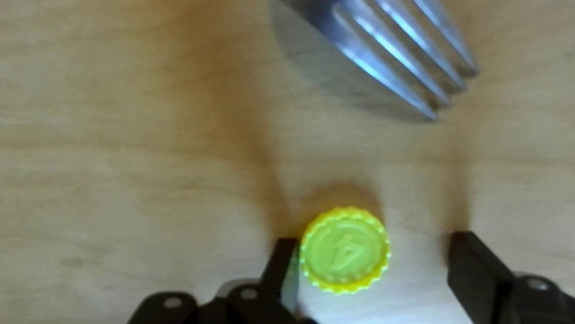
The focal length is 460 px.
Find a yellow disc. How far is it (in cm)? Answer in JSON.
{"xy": [344, 249], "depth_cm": 15.8}
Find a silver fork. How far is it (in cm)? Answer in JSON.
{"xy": [383, 29], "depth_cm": 12.4}
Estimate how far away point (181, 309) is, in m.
0.113
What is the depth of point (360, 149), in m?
0.150
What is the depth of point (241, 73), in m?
0.138
